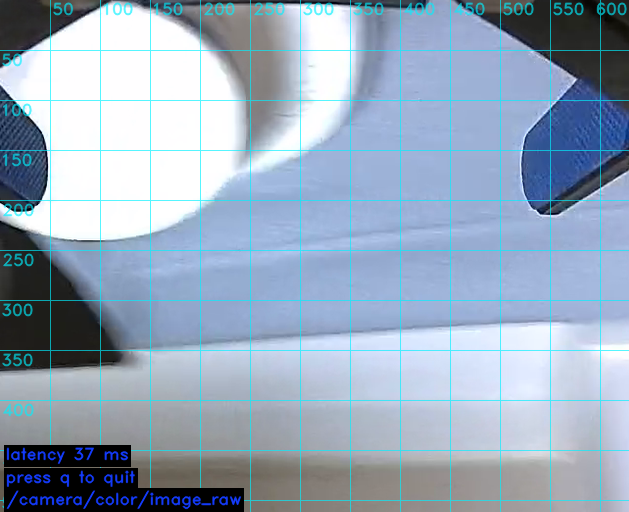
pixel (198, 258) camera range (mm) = 439
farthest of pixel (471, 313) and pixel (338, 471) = pixel (338, 471)
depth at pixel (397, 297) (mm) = 448
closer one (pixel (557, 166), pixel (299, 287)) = pixel (557, 166)
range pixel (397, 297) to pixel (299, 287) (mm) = 61
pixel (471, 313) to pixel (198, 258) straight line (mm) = 175
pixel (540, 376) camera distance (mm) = 488
